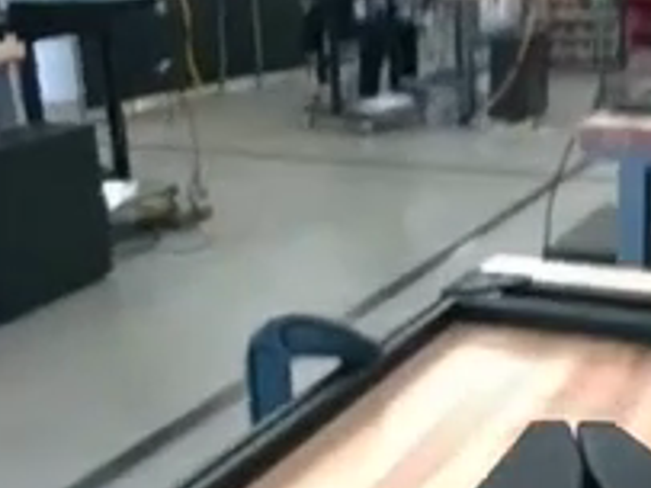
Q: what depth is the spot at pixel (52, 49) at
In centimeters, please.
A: 470.3 centimeters
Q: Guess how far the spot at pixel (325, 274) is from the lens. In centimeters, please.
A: 392.9 centimeters
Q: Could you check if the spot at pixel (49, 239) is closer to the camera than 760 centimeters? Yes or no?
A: Yes
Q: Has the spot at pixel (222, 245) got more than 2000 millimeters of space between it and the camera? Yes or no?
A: Yes
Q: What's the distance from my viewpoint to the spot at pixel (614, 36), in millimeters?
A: 5414 millimeters
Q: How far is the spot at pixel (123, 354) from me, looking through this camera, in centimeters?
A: 330.5 centimeters
